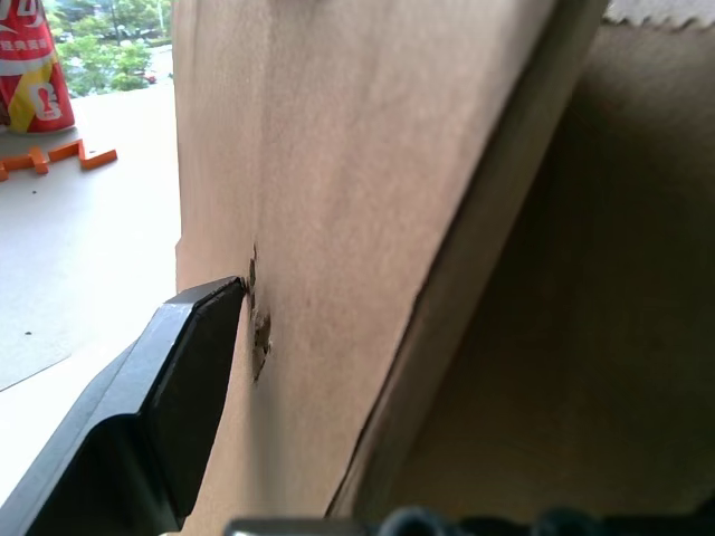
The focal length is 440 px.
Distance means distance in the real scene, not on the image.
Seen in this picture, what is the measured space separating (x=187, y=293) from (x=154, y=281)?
149mm

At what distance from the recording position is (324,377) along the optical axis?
62 mm

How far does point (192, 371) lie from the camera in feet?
0.230

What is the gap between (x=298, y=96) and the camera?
0.224 ft

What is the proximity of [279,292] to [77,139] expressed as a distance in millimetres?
361

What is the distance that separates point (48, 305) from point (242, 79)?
169 mm

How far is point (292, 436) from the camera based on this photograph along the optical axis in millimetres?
73

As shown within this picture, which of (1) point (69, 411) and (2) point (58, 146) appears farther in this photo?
(2) point (58, 146)

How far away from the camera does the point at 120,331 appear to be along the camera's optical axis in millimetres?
191

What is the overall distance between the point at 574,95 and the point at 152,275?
0.690 ft

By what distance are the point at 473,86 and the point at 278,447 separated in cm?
6.7

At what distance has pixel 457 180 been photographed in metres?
0.044

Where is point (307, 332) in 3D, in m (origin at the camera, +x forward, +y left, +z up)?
(0.067, 0.007, -0.009)

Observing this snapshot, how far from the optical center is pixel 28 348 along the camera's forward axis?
0.181 metres

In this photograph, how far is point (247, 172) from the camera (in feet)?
0.312

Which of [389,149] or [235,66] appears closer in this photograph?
[389,149]

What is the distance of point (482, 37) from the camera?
0.134ft

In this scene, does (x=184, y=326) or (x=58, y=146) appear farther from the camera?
(x=58, y=146)

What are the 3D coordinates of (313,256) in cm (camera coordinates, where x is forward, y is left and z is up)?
(6.5, 0.6, 0.3)

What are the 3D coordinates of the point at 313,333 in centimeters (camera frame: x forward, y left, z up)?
(6.6, 0.6, -0.9)

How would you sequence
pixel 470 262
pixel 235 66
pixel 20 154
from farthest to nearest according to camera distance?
1. pixel 20 154
2. pixel 235 66
3. pixel 470 262

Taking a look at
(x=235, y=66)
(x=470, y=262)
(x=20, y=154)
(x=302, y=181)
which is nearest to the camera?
(x=470, y=262)

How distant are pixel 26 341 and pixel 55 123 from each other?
25.0 cm
